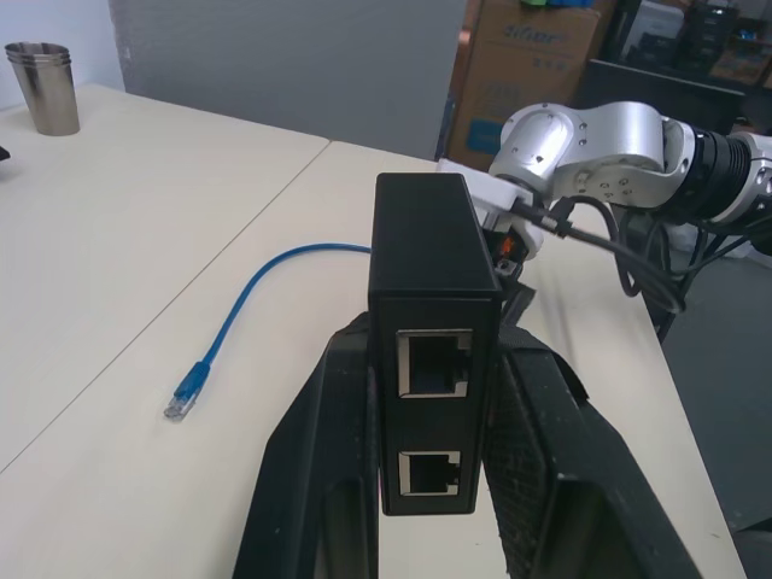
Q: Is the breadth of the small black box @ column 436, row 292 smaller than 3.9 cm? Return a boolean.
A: true
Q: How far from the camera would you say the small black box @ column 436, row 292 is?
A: 6.9 cm
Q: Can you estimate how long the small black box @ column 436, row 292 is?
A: 7.2 cm
